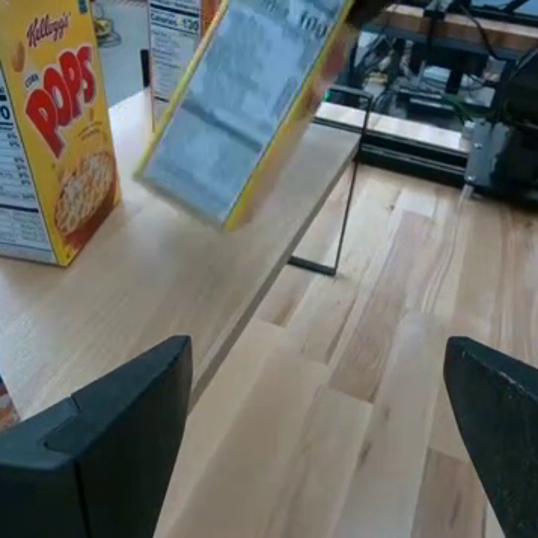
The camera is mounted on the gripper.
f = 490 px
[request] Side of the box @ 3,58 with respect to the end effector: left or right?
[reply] left
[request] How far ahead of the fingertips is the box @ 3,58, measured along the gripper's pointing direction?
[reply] 96 mm
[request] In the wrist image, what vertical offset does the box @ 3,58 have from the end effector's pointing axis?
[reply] 70 mm up
